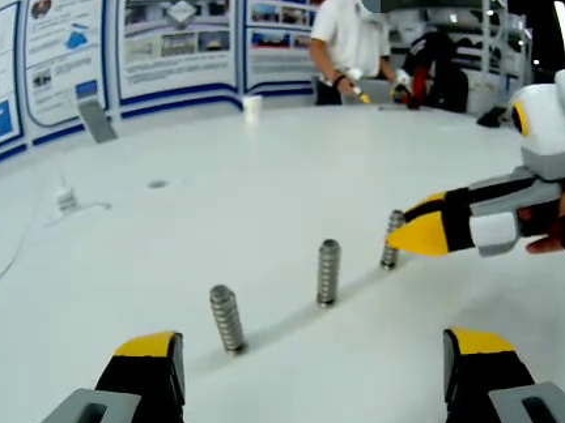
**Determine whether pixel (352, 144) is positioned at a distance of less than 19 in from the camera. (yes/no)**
No

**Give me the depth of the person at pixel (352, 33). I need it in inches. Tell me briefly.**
Around 48.2 in.

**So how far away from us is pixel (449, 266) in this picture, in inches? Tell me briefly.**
9.3 in or so.

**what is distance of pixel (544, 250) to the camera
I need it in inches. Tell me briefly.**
I'd say 5.7 in.

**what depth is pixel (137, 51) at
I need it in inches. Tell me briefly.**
Pixel (137, 51) sits about 61.9 in away.

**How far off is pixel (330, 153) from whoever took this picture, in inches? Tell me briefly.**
Its depth is about 22.4 in.

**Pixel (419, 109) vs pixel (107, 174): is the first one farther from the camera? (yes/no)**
Yes

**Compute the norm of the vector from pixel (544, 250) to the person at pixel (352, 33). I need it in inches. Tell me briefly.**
Close to 57.9 in.

